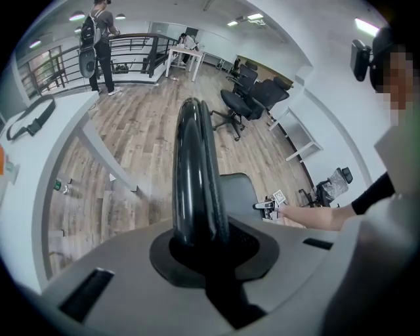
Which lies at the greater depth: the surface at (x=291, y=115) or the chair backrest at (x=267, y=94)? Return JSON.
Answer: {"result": "surface at (x=291, y=115)"}
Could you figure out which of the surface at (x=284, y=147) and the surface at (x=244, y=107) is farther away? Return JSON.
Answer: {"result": "surface at (x=284, y=147)"}
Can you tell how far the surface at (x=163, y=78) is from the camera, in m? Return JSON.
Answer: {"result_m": 1.8}
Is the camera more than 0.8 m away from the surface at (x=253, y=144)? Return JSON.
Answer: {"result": true}
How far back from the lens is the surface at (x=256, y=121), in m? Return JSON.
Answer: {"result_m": 2.2}
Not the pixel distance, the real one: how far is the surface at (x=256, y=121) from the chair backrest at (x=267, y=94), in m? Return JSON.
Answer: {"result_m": 1.1}
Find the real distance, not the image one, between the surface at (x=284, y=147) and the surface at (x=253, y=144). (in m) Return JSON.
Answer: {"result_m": 1.2}
